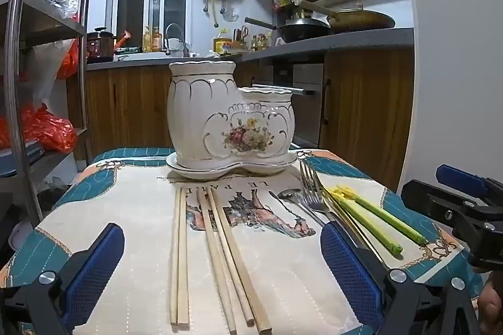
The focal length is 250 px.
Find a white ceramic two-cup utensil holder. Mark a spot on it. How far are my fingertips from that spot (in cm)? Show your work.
Where the fingertips would meet: pixel (219, 222), depth ≈ 13.1 cm
White ceramic two-cup utensil holder: pixel (229, 120), depth ≈ 29.1 cm
Forward = object depth − fingertip depth = 29.1 − 13.1 = 16.0 cm
Right of the fingertips ≈ 1.2 cm
Down from the fingertips ≈ -8.1 cm
Straight-line distance = √(forward² + right² + down²) = √(16.0² + 1.2² + (-8.1)²) = 18.0 cm
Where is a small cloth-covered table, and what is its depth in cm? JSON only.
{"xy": [128, 216], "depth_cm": 23.2}
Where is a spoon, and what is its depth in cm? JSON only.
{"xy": [289, 195], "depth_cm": 28.3}
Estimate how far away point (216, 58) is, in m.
1.653
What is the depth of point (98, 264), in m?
0.082
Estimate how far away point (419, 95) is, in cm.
31.3
